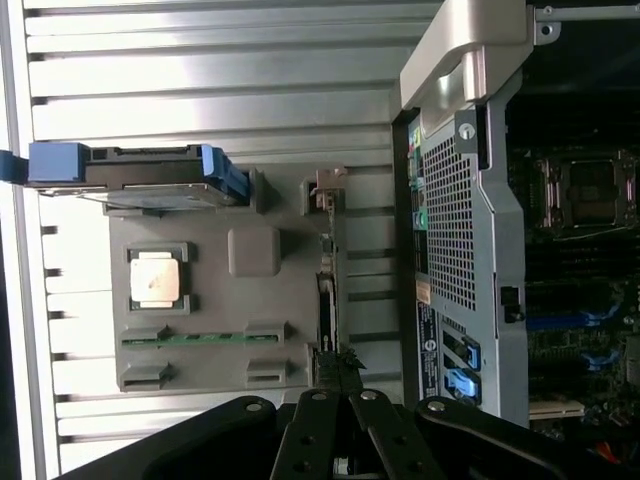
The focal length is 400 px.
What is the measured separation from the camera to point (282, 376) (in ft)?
1.143

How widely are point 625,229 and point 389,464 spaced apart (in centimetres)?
39.7

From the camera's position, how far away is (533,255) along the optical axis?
14.10 inches

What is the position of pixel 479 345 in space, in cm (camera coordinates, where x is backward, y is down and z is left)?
(-22.9, 5.9, -9.4)

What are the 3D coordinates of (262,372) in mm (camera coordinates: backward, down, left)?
(-348, 113, 50)

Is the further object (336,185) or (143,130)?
(143,130)

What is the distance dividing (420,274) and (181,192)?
0.687 feet

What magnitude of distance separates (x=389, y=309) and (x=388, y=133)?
0.549ft

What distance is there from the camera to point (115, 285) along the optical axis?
0.361m

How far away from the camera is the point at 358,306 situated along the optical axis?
37.6 cm

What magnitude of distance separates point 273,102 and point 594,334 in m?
0.371

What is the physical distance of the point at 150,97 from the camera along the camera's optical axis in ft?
1.199

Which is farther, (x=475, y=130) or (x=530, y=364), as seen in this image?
(x=530, y=364)

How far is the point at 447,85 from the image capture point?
246mm

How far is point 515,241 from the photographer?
20.7 cm

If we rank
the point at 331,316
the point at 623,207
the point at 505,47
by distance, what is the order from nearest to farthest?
1. the point at 505,47
2. the point at 331,316
3. the point at 623,207

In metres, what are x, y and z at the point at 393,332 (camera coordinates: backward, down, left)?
(-0.377, 0.084, -0.071)

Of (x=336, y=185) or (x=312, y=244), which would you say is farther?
(x=312, y=244)

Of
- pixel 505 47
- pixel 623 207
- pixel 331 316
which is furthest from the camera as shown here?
pixel 623 207

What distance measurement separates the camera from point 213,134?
368 mm

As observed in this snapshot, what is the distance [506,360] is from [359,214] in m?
0.198

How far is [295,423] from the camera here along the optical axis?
9.2 cm

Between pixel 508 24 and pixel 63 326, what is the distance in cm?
42.5
